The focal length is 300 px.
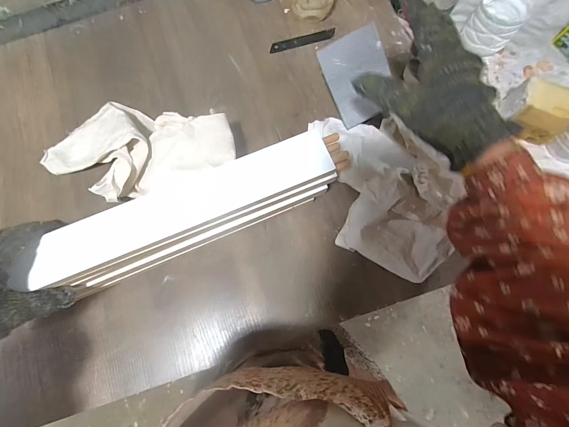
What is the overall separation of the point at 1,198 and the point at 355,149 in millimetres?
464

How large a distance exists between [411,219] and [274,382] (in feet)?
0.772

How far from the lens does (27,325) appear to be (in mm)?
348

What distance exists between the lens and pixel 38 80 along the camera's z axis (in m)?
0.421

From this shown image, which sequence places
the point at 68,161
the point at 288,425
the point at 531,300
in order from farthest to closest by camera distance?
the point at 68,161 > the point at 531,300 > the point at 288,425

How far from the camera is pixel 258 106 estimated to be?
42.3cm

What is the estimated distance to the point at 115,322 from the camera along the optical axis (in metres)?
0.355

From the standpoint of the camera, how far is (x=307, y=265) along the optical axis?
37.4 centimetres

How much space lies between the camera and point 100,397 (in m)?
0.334

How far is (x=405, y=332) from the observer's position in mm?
1141

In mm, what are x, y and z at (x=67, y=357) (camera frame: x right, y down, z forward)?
(-257, 170, 347)

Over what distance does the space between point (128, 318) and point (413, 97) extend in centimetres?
38.4

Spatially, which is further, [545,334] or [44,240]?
[44,240]

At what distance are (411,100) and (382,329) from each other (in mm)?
1097

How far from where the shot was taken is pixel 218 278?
369 mm

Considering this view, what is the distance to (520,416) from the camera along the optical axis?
0.700 ft

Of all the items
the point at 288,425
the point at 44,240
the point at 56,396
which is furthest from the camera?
the point at 56,396

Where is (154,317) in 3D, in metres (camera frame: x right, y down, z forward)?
(-0.158, 0.126, 0.361)

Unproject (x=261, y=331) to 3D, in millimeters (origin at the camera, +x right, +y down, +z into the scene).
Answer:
(-27, 139, 356)

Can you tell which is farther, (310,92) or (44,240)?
(310,92)

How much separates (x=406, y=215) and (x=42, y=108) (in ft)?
1.667

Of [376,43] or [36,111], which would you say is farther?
[36,111]

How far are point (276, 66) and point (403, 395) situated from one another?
1.232 m
